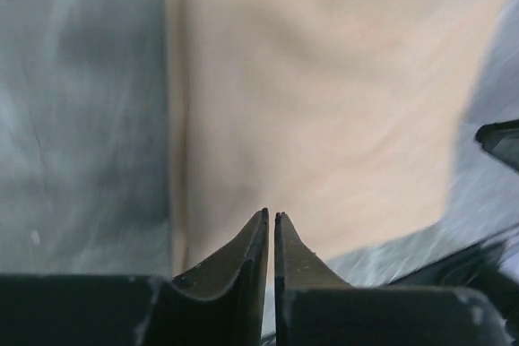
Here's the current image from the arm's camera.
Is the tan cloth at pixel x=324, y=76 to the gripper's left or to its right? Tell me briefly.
Right, judging by the image.
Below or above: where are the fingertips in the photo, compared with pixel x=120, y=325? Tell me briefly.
The fingertips appear above pixel x=120, y=325 in the photo.
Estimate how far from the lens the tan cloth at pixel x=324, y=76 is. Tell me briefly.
It's roughly 189 mm from the lens.
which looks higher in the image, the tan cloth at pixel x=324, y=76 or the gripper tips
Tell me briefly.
The tan cloth at pixel x=324, y=76 is higher in the image.
